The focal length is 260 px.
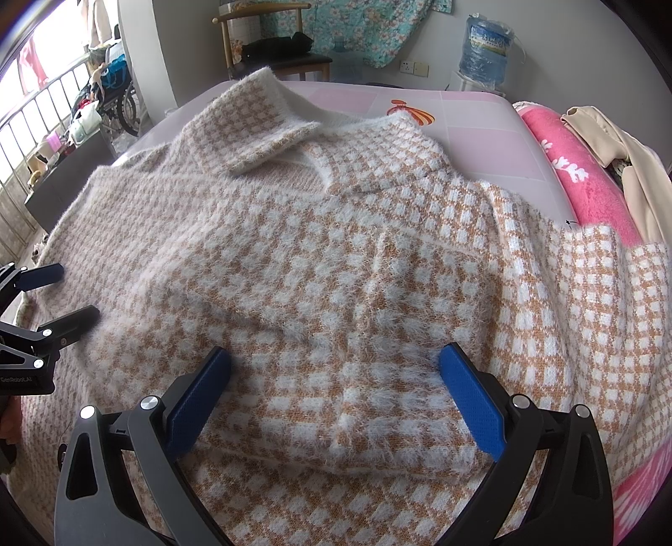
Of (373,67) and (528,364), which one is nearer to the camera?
(528,364)

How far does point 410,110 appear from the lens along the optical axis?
0.282 meters

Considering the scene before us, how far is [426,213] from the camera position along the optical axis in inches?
6.22

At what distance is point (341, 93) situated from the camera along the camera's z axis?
12.63 inches

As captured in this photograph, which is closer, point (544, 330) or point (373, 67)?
point (544, 330)

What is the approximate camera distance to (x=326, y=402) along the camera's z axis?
96 mm

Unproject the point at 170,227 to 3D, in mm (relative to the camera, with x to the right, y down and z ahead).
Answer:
(-115, -36, 155)

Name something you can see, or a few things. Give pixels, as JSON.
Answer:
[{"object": "pink towel", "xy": [579, 177]}]

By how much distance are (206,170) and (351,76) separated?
4.882 feet

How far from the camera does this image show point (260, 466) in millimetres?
88

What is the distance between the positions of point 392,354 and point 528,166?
237mm

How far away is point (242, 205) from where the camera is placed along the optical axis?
150mm

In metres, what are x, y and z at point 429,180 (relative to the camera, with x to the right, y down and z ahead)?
(0.067, -0.068, 0.164)

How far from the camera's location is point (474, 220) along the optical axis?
14.3cm

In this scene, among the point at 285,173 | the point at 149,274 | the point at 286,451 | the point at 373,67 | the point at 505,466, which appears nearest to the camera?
the point at 505,466

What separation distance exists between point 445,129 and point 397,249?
0.220 metres

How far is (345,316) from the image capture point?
114mm

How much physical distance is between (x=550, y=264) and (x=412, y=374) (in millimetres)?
105
